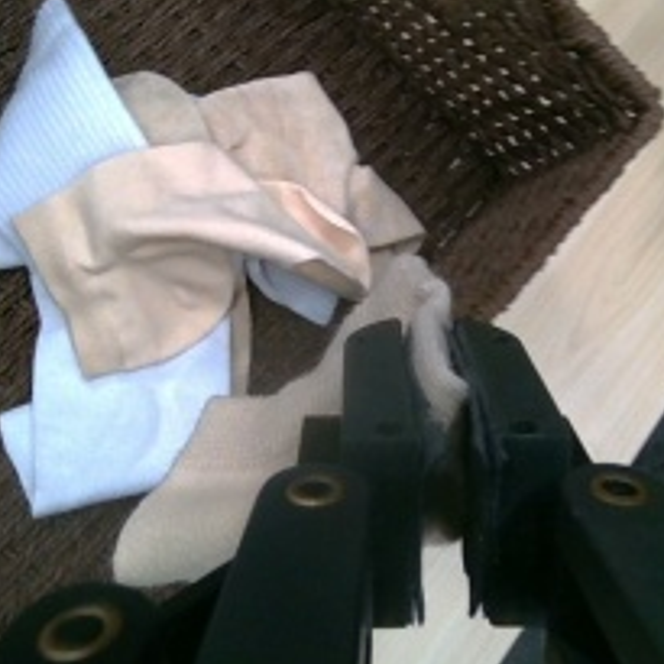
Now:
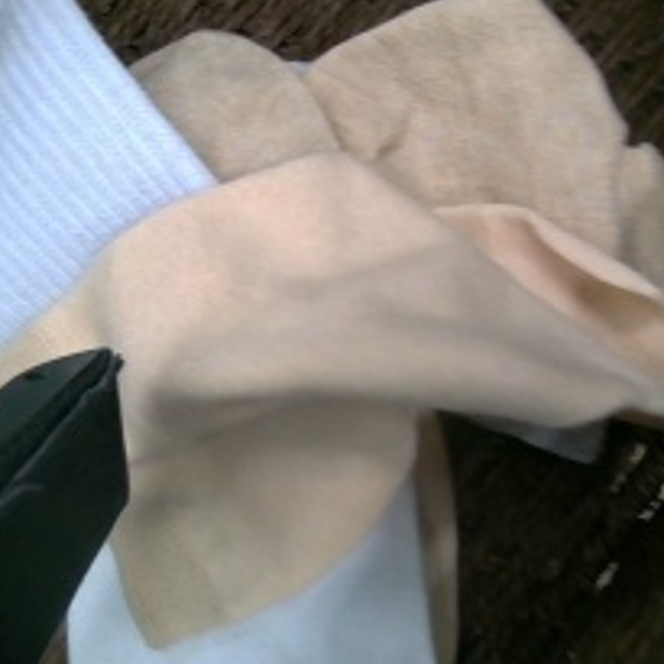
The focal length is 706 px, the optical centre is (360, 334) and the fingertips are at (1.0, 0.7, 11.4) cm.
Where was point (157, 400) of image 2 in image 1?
[113, 235]
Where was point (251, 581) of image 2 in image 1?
[140, 347]
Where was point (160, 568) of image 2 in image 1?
[94, 332]
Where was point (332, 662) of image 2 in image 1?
[176, 400]
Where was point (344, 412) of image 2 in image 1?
[201, 262]
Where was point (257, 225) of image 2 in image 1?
[168, 168]
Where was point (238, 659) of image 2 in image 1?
[128, 391]
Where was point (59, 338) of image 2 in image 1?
[60, 208]
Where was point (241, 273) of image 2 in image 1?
[158, 188]
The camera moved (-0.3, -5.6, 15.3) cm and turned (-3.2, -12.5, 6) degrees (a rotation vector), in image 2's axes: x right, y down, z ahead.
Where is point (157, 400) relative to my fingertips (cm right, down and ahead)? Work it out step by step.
Match in image 1: (113, 235)
Lens distortion: small
Without the rotation = (113, 235) rotated by (3.2, 12.5, -6) degrees = (264, 218)
Disparity in y = 218 - 400 = -182 px
Pixels from centre = 218 - 334 = -116 px
Depth = (focal length · move down - pixels from centre · move ahead) / disparity = (706 · (-5.6) - (-116) · 15.3) / (-182) = (-3953.6 - (-1774.8)) / (-182) = -2178.8 / (-182) = 12.0 cm
Right of the camera = (x - centre x) · depth / focal length = (157 - 360) · 12.0 / 706 = -3.5 cm
Down from the camera = (y - centre y) · depth / focal length = (400 - 334) · 12.0 / 706 = 1.1 cm
From the fingertips = (right, down, depth) - fingertips = (-3.5, 1.1, 12.0) - (1.0, 0.7, 11.4) = (-4.5, 0.4, 0.6) cm
If I closed now, would that point be between the fingertips? maybe
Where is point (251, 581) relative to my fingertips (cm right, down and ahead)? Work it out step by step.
Match in image 1: (140, 347)
Lens distortion: small
Without the rotation = (140, 347) rotated by (3.2, 12.5, -6) degrees = (301, 322)
Disparity in y = 322 - 581 = -259 px
Pixels from centre = 322 - 334 = -12 px
Depth = (focal length · move down - pixels from centre · move ahead) / disparity = (706 · (-5.6) - (-12) · 15.3) / (-259) = (-3953.6 - (-183.6)) / (-259) = -3770 / (-259) = 14.6 cm
Right of the camera = (x - centre x) · depth / focal length = (251 - 360) · 14.6 / 706 = -2.3 cm
Down from the camera = (y - centre y) · depth / focal length = (581 - 334) · 14.6 / 706 = 5.1 cm
From the fingertips = (right, down, depth) - fingertips = (-2.3, 5.1, 14.6) - (1.0, 0.7, 11.4) = (-3.3, 4.4, 3.2) cm
If I closed now, would that point be between the fingertips? no
